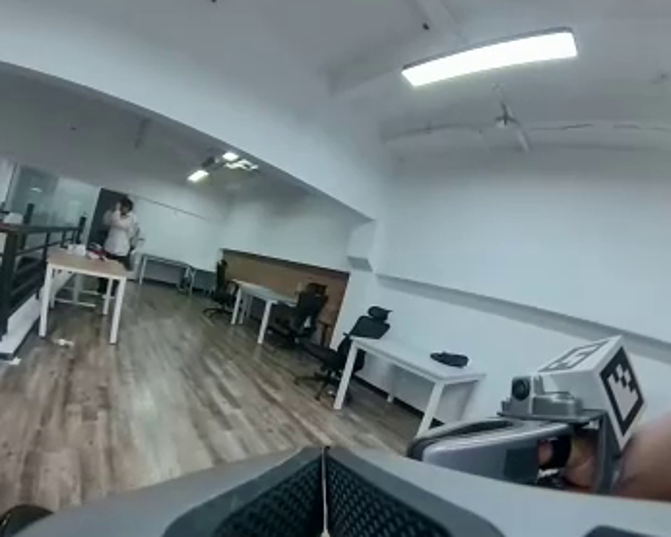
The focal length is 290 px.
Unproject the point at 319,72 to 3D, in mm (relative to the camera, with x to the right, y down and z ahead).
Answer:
(-161, -2241, 3037)

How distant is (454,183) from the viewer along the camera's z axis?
325.4 centimetres

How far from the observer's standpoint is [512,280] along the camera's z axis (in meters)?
2.55

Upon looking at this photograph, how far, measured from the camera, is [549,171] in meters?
2.50

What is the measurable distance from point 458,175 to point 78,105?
6731 millimetres

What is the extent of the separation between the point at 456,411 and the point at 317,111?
3.50 meters

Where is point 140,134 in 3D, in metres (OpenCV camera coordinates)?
(-4.011, -2.926, 5.173)

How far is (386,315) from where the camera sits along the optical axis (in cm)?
333.1

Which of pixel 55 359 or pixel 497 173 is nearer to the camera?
pixel 55 359

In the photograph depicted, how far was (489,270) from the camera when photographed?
8.972 ft

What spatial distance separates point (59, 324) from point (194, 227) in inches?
156.76

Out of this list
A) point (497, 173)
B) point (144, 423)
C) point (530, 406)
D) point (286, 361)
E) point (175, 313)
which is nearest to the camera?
point (530, 406)

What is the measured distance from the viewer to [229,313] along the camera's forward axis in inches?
222.80

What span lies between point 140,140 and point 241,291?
3.98m

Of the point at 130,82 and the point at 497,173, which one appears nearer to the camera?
the point at 130,82

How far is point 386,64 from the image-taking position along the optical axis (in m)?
2.60

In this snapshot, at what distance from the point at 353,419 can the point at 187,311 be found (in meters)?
3.99

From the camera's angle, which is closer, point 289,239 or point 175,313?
point 175,313

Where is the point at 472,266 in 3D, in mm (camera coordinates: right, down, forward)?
(1413, -40, 2880)

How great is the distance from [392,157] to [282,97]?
177.4 centimetres

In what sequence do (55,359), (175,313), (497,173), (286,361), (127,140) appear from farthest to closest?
(127,140) > (175,313) > (286,361) > (497,173) > (55,359)

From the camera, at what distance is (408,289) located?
11.271 ft

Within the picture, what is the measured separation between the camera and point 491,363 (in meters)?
2.52
